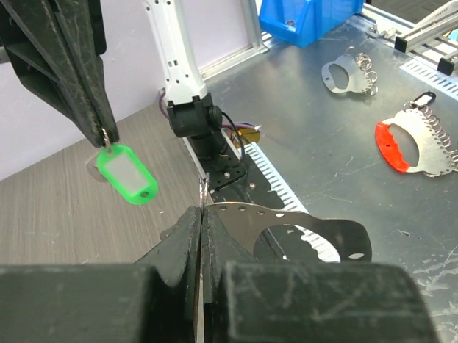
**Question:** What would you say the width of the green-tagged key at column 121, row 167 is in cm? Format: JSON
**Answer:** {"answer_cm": 2.0}

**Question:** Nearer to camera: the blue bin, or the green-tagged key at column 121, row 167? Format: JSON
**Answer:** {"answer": "green-tagged key"}

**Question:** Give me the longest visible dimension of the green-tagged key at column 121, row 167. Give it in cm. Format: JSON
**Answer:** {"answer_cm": 4.0}

